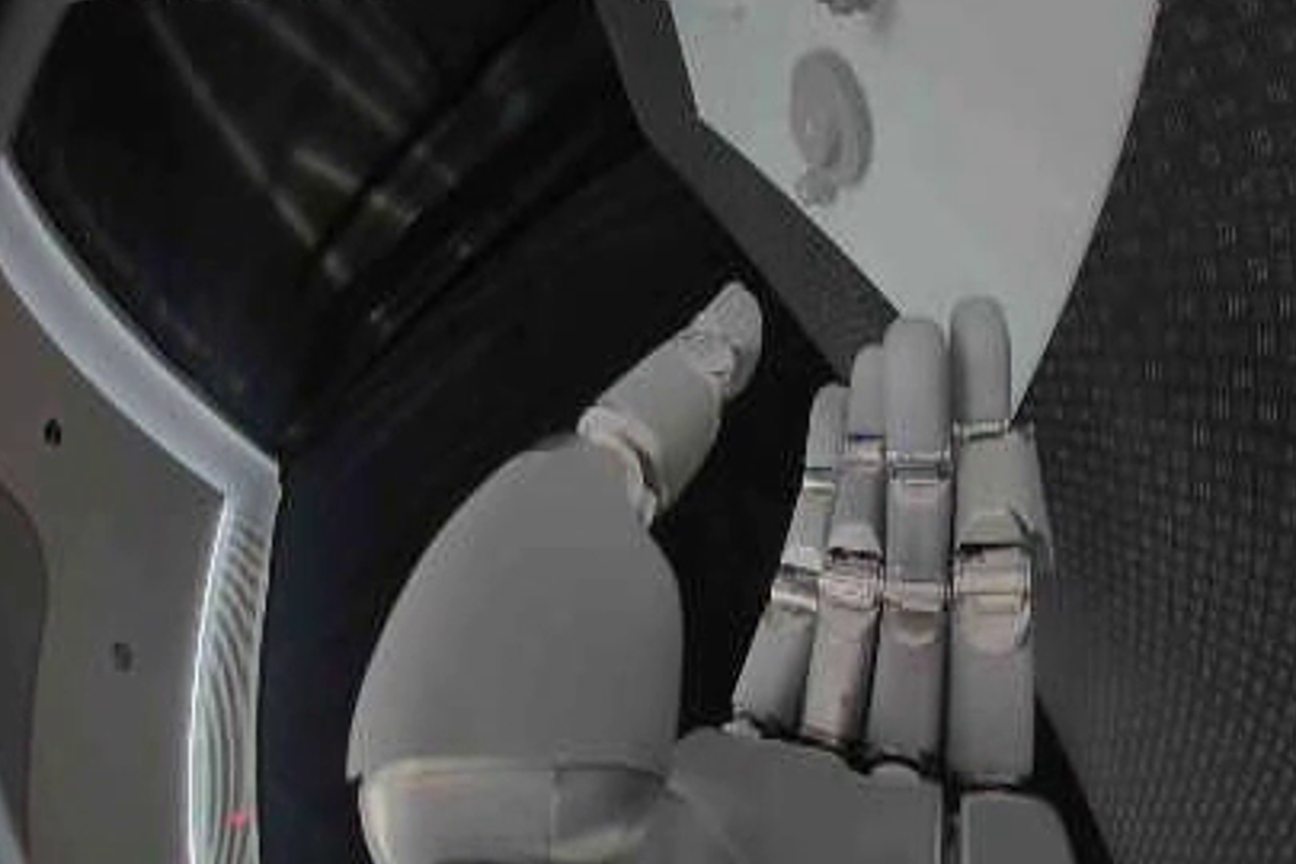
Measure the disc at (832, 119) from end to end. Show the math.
Physical size: about 5.2 cm
Edges: (832, 52), (832, 184)
Size in pixels = 184 - 52 = 132 px
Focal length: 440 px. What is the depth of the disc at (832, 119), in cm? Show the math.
Distance = focal length * physical size / size in pixels = 440 * 5.2 / 132 = 17.3 cm
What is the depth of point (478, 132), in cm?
116.6
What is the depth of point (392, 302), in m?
1.385
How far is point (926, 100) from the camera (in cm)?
13.1
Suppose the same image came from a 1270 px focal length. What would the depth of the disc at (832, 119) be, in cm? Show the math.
Distance = focal length * physical size / size in pixels = 1270 * 5.2 / 132 = 50.0 cm
